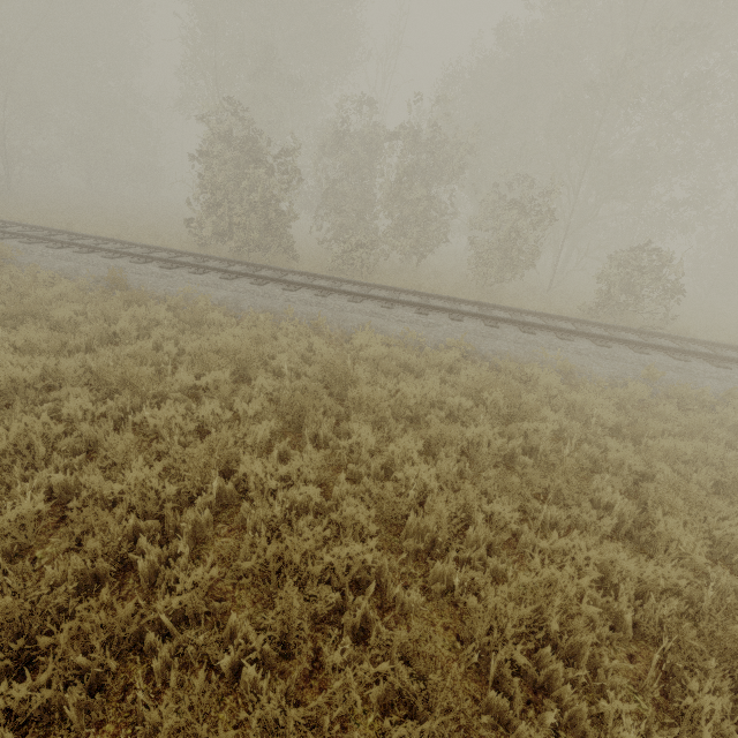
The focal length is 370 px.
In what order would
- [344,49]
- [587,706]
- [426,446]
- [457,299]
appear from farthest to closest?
[344,49] → [457,299] → [426,446] → [587,706]

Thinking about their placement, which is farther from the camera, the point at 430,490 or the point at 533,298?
the point at 533,298

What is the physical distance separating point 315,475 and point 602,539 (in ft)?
11.9

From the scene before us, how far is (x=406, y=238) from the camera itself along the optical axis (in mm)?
16125

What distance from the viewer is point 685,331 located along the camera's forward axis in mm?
13016

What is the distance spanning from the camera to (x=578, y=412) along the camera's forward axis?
718 cm

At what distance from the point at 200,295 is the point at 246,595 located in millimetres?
7834

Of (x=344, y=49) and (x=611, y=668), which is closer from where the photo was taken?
(x=611, y=668)

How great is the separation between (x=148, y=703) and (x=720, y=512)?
21.9ft

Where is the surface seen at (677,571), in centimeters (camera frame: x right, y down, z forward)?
(314, 206, 376)

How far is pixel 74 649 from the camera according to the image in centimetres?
263

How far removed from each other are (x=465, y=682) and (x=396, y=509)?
170 cm

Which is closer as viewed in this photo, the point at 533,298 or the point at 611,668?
the point at 611,668

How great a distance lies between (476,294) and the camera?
1537 cm

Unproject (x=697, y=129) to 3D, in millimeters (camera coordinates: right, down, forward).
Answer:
(13086, -9544, 14719)

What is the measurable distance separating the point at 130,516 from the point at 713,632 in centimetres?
561

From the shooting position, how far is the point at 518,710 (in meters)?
2.66

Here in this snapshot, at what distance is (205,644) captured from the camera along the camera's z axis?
2.96 m

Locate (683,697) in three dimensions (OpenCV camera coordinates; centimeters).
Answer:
(257, 268, 301)

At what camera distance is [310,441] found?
18.1 ft

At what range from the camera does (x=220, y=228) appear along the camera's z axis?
15.4 meters

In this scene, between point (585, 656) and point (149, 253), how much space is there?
49.9ft

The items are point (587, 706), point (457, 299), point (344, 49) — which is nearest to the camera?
point (587, 706)
